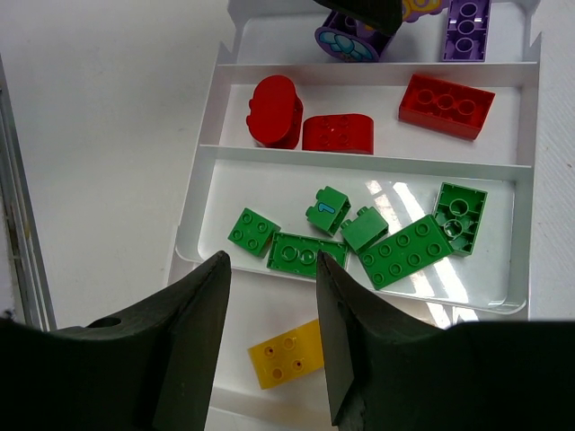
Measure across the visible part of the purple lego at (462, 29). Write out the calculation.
Actual size ≈ 3.1 cm
Opposite edges: (447, 28), (487, 32)
Apparent size = √((487 - 447)² + (32 - 28)²) = 40 px
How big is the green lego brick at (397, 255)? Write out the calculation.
Actual size ≈ 6.3 cm
Opposite edges: (367, 272), (442, 232)
Apparent size = √((442 - 367)² + (272 - 232)²) = 85 px
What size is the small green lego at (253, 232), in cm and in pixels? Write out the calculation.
Actual size ≈ 3.0 cm
Opposite edges: (244, 248), (263, 217)
Apparent size = √((263 - 244)² + (248 - 217)²) = 36 px
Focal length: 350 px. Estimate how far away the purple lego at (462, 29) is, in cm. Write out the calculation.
Depth = focal length · actual size / apparent size = 350 · 3.1 / 40 = 27.1 cm
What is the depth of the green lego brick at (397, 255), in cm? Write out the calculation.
Depth = focal length · actual size / apparent size = 350 · 6.3 / 85 = 25.9 cm
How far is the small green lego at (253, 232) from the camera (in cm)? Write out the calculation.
Depth = focal length · actual size / apparent size = 350 · 3.0 / 36 = 29.2 cm
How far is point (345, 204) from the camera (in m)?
0.279
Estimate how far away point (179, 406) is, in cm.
8.1
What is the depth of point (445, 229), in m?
0.256
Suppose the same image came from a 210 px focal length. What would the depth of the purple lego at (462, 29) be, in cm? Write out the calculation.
Depth = focal length · actual size / apparent size = 210 · 3.1 / 40 = 16.3 cm
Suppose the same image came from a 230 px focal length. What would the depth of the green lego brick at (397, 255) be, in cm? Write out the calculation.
Depth = focal length · actual size / apparent size = 230 · 6.3 / 85 = 17.0 cm
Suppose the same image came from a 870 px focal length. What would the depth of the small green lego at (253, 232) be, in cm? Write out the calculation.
Depth = focal length · actual size / apparent size = 870 · 3.0 / 36 = 72.5 cm
